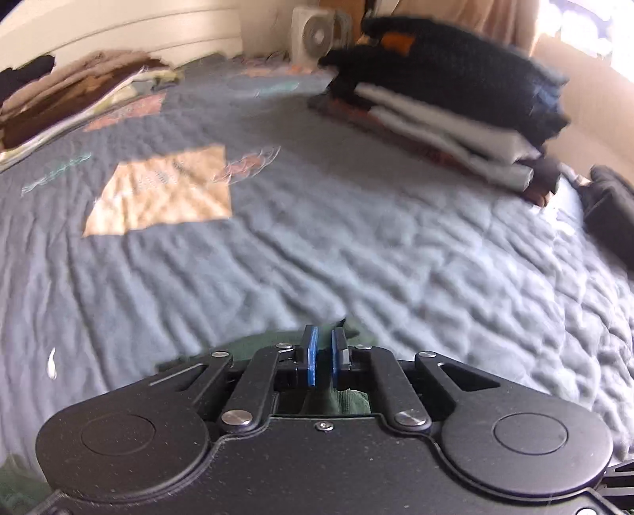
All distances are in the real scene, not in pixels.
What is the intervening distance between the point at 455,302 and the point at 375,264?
76mm

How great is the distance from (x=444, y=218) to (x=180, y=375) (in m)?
0.290

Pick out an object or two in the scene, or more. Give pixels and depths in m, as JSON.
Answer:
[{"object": "quilt", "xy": [317, 237], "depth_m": 0.270}]

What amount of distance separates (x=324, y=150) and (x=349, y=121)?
13.0 centimetres

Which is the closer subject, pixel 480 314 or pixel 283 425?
pixel 283 425

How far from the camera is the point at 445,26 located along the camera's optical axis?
12.10 inches

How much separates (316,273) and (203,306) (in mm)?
94

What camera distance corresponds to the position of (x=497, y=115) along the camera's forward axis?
321 mm

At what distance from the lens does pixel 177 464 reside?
44 millimetres

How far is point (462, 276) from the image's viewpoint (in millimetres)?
240

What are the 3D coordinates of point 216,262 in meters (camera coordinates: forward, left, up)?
(0.242, 0.092, -0.001)

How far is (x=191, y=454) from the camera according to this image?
4.8 cm

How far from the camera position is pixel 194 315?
0.203 metres

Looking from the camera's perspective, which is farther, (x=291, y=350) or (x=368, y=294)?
(x=368, y=294)

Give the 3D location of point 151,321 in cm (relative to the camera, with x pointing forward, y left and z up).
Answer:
(19.4, 13.1, -4.5)

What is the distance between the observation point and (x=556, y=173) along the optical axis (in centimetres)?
33.9

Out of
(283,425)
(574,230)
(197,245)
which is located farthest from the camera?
(574,230)

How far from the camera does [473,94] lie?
0.331m
